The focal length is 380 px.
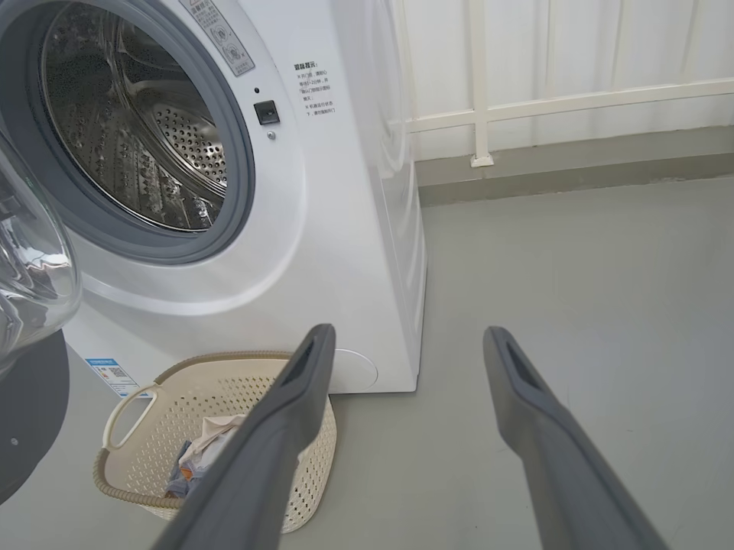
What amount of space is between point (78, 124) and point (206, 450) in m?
0.47

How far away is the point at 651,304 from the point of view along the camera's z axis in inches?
25.05

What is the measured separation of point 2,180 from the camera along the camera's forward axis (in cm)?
35.0

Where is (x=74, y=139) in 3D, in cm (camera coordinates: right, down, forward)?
(-38.7, -18.0, 51.4)

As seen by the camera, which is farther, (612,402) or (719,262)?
(719,262)

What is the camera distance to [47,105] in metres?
0.47

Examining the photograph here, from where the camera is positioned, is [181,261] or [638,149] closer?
[181,261]

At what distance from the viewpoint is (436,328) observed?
71.1 cm

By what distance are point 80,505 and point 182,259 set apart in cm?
42.0

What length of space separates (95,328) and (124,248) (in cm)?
18.2

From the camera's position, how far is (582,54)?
0.98m

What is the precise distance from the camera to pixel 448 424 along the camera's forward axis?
54.2cm

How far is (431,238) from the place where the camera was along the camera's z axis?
99.9 centimetres

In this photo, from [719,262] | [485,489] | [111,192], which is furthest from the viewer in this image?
[719,262]

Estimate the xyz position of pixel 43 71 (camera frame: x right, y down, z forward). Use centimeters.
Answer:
(-38.1, -24.1, 45.1)

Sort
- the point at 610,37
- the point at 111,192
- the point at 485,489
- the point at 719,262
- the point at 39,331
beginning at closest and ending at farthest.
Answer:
the point at 39,331
the point at 485,489
the point at 111,192
the point at 719,262
the point at 610,37

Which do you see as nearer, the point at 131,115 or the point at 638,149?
the point at 131,115

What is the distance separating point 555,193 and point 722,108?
58.6 cm

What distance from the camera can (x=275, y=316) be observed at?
0.53 metres

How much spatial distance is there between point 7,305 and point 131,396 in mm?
246

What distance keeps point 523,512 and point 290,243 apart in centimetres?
41.7

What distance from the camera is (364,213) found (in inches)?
15.99

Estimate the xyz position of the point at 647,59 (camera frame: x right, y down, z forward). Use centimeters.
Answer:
(77.0, -59.5, 95.2)
